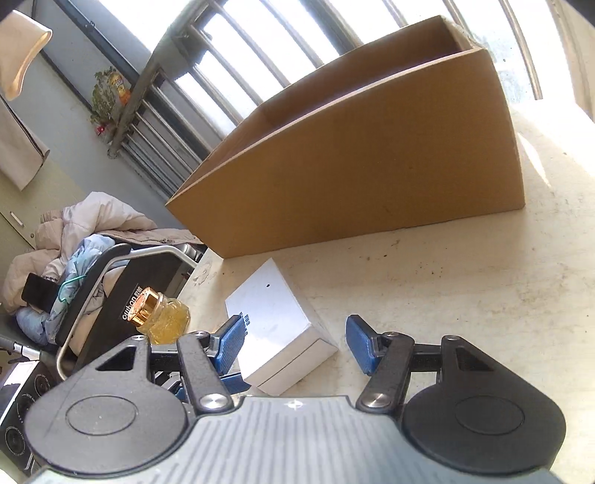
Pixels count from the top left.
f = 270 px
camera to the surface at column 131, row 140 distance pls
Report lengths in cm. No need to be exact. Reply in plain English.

The surface at column 131, row 140 is at a depth of 122 cm.

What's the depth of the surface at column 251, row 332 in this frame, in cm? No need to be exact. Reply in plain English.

The range from the camera to the surface at column 251, row 332 is 19 cm.

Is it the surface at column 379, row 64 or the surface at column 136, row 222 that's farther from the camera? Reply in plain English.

Of the surface at column 379, row 64 and the surface at column 136, row 222, the one sitting further away is the surface at column 136, row 222.

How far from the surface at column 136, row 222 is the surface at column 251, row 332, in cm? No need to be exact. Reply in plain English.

The direct distance between the surface at column 251, row 332 and the surface at column 136, row 222 works out to 76 cm.

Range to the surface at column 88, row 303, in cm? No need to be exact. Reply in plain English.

The distance from the camera to the surface at column 88, row 303 is 49 cm.

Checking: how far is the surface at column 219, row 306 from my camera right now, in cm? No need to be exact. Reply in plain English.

Looking through the camera, the surface at column 219, row 306 is about 32 cm away.

